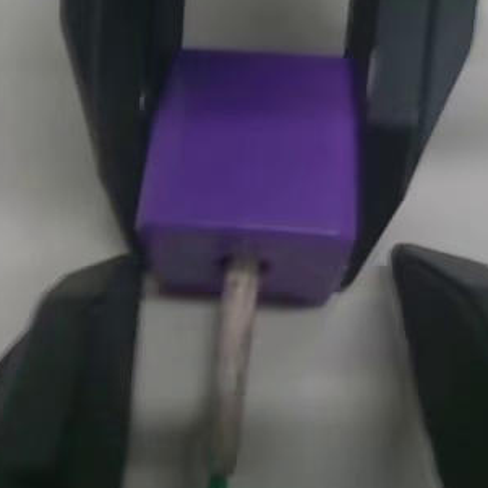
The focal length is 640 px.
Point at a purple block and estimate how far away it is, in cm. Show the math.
Position in the image: (252, 161)
Edge pixels: (145, 170), (356, 182)
Apparent size = sqrt((356 - 145)^2 + (182 - 170)^2) = 211 px
Real size ≈ 2.8 cm
Distance = focal length * real size / apparent size = 640 * 2.8 / 211 = 8.5 cm
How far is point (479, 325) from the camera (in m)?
0.07
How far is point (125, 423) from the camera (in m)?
0.08
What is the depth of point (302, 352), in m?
0.10
